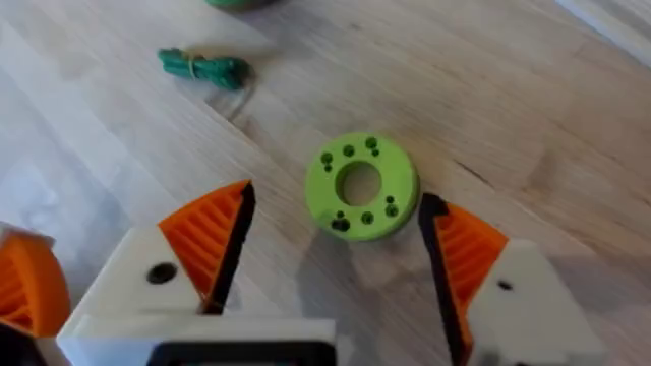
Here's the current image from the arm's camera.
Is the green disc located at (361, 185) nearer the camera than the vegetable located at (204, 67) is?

yep

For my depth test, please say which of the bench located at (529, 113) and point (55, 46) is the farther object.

point (55, 46)

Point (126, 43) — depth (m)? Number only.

0.438

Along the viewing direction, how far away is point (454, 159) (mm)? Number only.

292

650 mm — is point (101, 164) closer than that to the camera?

yep

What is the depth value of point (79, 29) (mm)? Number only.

471

